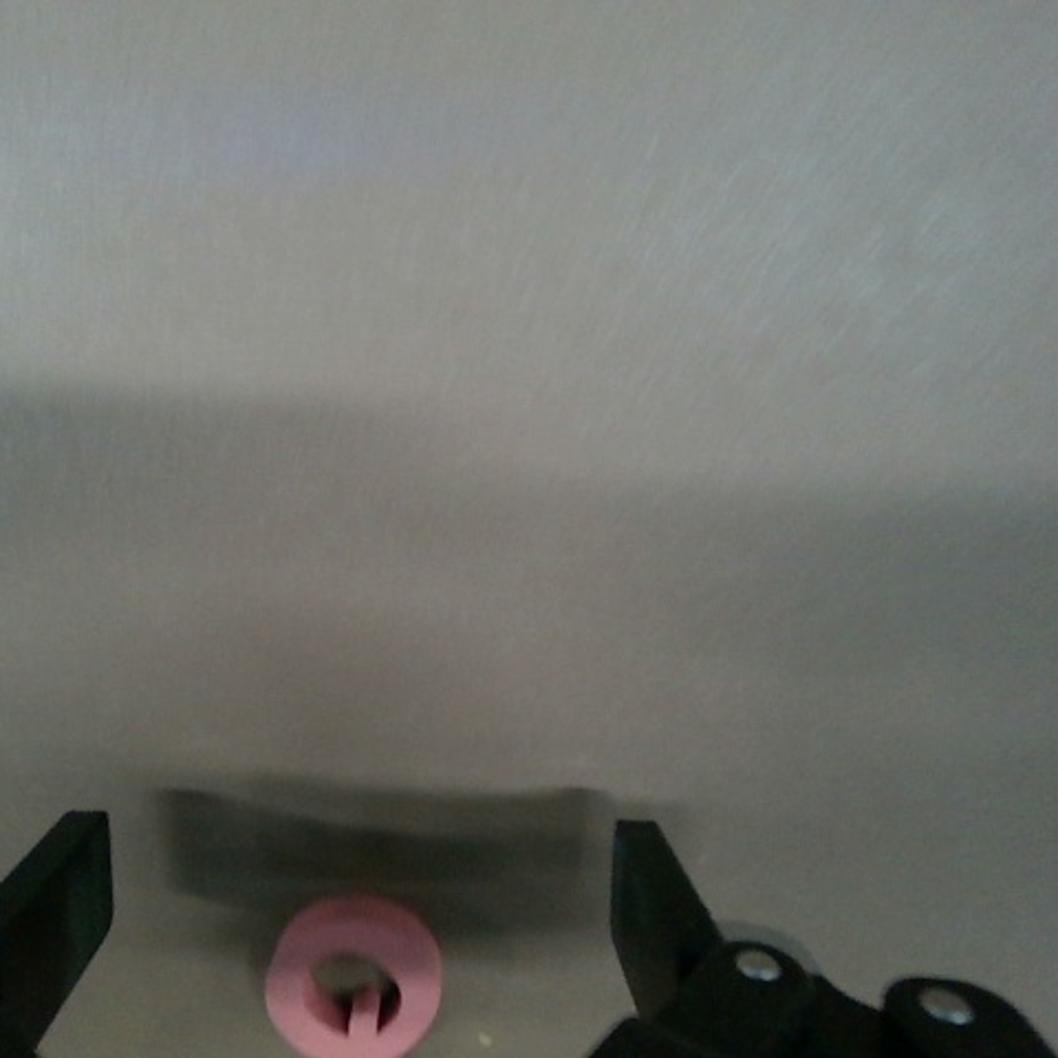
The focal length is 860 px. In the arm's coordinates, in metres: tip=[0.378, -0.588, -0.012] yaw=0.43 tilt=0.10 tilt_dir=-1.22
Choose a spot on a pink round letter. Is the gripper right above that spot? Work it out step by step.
Pink round letter: pixel (289, 999)
Where the gripper would land: (363, 861)
Offset right in the picture ≈ -0.014 m
Offset up in the picture ≈ -0.022 m
Picture right, in the arm's axes = (cos(yaw), sin(yaw)) = (cos(0.43), sin(0.43)) = (0.909, 0.417)
Picture up, in the arm's axes = (-sin(yaw), cos(yaw)) = (-0.417, 0.909)
Move = offset right × picture right + offset up × picture up = -0.014 × (0.909, 0.417) + (-0.022) × (-0.417, 0.909) = (-0.004, -0.026) m
Goal = tip + move = (0.378, -0.588) + (-0.004, -0.026) = (0.374, -0.614) m
Distance to move = √((-0.004)² + (-0.026)²) = 0.026 m
Lined up (within 0.02 m)? 0.026 ≥ 0.02, so no
